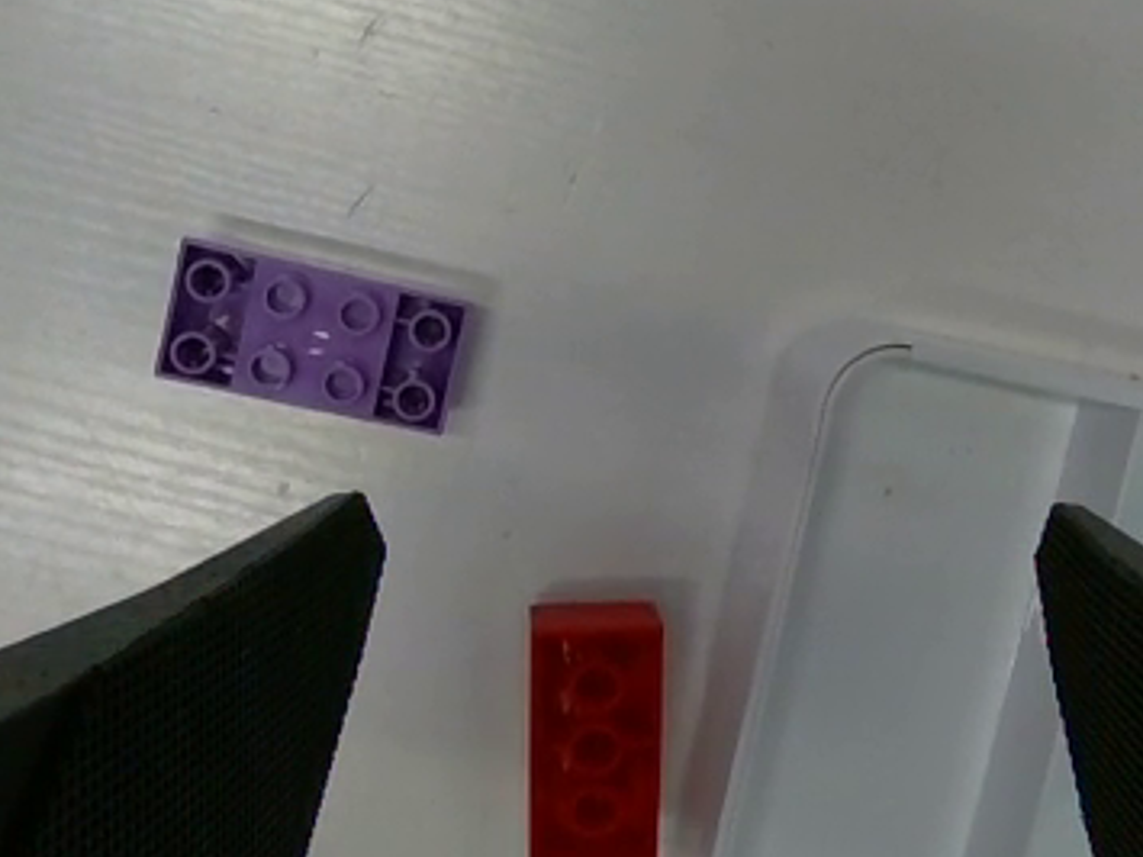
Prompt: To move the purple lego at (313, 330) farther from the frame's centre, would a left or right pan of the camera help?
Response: right

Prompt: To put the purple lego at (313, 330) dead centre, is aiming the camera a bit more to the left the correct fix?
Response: yes

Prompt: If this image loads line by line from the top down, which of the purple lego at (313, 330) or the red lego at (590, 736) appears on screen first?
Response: the purple lego

